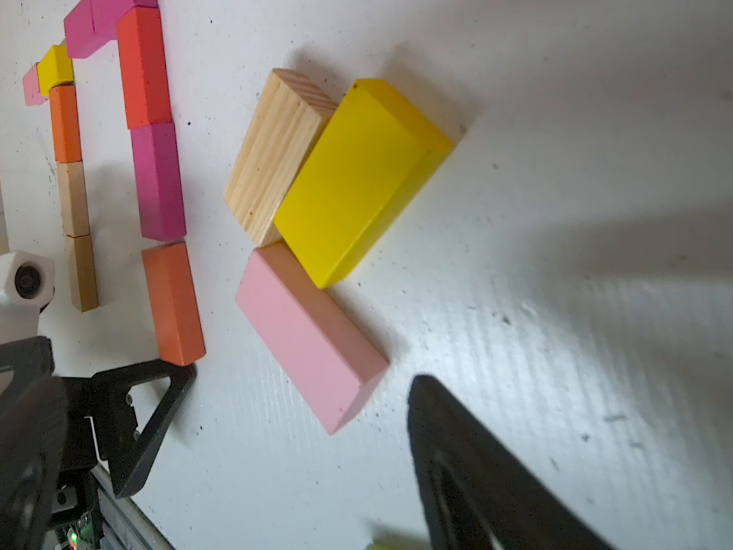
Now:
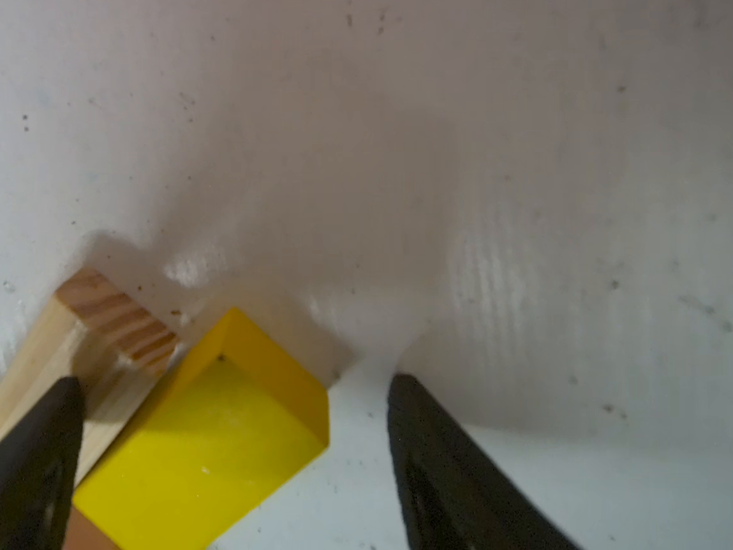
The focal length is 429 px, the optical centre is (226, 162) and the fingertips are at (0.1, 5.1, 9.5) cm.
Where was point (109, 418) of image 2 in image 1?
[294, 155]
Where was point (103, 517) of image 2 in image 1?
[288, 233]
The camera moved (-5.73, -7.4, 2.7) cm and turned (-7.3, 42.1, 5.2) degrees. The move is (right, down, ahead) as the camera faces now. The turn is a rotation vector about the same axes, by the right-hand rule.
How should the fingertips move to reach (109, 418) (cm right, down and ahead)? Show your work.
In image 1: (294, 155)
Lens distortion: small
Corrected for the turn = (294, 155) rotated by (7.3, -42.1, -5.2) degrees = (-59, 100)
Parallax in y = 100 - 418 = -318 px
Pixels from centre = 100 - 162 = -62 px
Depth = (focal length * move down - pixels from centre * move ahead) / parallax = (429 * (-7.4) - (-62) * 2.7) / (-318) = (-3174.6 - (-167.4)) / (-318) = -3007.2 / (-318) = 9.5 cm
Right of the camera: about -2.6 cm
Down from the camera: about 5.3 cm
From the fingertips = (right, down, depth) - fingertips = (-2.6, 5.3, 9.5) - (0.1, 5.1, 9.5) = (-2.7, 0.2, 0.0) cm
Is that point where the fingertips would close? maybe
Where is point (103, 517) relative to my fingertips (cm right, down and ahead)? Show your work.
In image 1: (288, 233)
Lens distortion: small
Corrected for the turn = (288, 233) rotated by (7.3, -42.1, -5.2) degrees = (-55, 193)
Parallax in y = 193 - 517 = -324 px
Pixels from centre = 193 - 162 = 31 px
Depth = (focal length * move down - pixels from centre * move ahead) / parallax = (429 * (-7.4) - 31 * 2.7) / (-324) = (-3174.6 - 83.7) / (-324) = -3258.3 / (-324) = 10.1 cm
Right of the camera: about -2.9 cm
Down from the camera: about 7.9 cm
From the fingertips = (right, down, depth) - fingertips = (-2.9, 7.9, 10.1) - (0.1, 5.1, 9.5) = (-3.0, 2.8, 0.6) cm
Is that point where the fingertips would close? no
